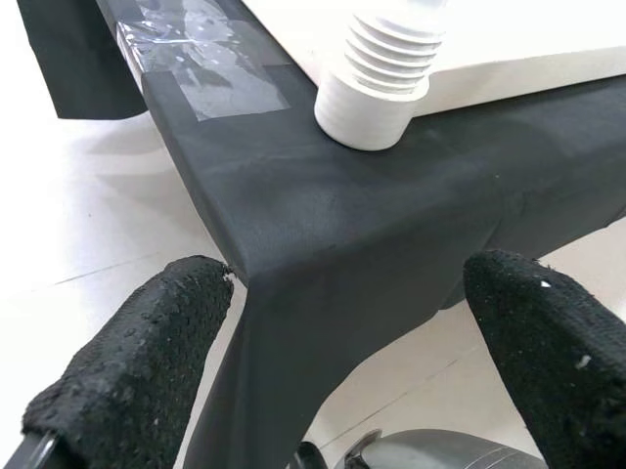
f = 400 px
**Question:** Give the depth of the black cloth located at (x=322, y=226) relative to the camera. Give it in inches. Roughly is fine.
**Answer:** 7

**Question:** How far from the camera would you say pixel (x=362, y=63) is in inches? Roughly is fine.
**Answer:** 7

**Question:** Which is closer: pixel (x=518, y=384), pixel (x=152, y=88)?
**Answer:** pixel (x=518, y=384)

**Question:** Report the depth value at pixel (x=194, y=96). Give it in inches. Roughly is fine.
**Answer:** 8

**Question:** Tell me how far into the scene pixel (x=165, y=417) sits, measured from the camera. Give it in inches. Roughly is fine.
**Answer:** 3

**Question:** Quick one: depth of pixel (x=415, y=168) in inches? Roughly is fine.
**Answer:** 8

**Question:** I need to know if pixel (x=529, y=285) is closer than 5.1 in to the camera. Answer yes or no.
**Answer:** Yes.

